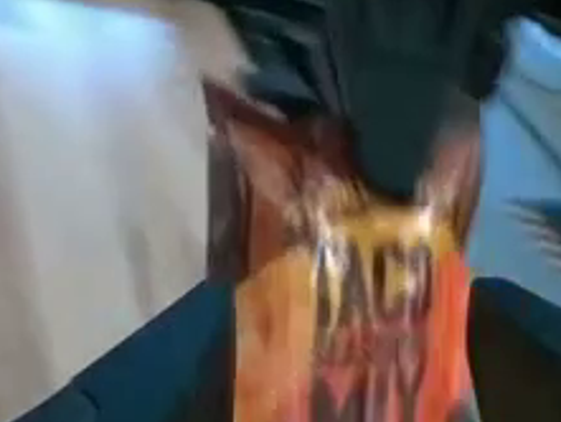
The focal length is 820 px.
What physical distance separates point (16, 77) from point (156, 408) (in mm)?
386

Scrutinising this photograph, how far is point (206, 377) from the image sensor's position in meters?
0.075

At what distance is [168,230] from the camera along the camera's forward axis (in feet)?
1.287

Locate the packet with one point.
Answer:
[349,372]

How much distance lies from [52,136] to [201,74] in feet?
0.416

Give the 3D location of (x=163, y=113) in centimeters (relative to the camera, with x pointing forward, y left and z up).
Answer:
(45.7, 6.5, 5.5)

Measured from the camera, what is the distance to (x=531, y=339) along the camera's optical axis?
0.265ft

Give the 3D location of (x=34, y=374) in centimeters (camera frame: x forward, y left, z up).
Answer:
(30.8, 9.2, -6.1)

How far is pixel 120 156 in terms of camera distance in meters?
0.414

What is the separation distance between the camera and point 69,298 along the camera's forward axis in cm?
33.9

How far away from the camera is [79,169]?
39.5 cm

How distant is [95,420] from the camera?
6.5 cm

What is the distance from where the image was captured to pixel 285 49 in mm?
559
